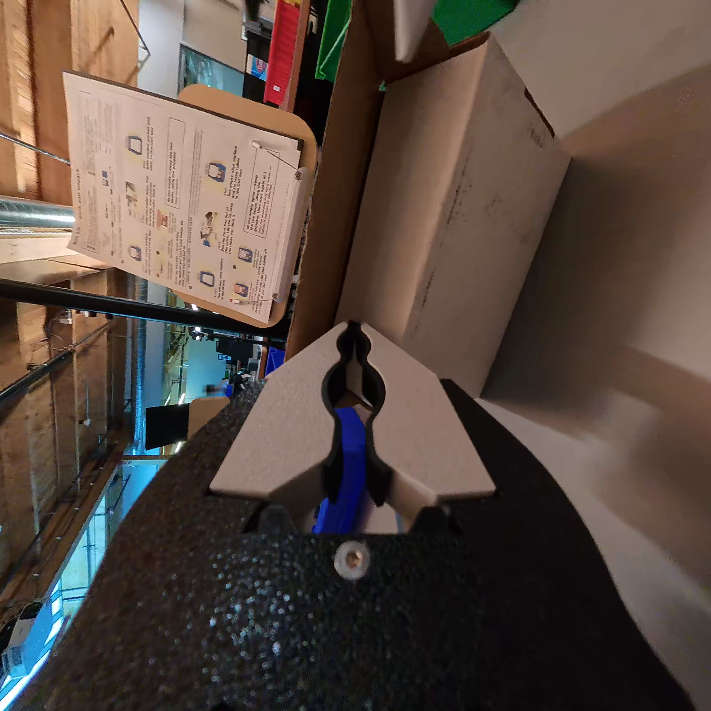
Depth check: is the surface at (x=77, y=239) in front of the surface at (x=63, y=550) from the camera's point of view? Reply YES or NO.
YES.
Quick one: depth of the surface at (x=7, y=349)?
It's roughly 3553 millimetres from the lens.
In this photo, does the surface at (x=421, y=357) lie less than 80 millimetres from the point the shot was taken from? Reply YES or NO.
NO.
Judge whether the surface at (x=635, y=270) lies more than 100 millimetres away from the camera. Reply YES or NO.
YES.
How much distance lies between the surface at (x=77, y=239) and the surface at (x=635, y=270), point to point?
roughly 836 millimetres
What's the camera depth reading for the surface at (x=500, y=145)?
Roughly 125 millimetres.
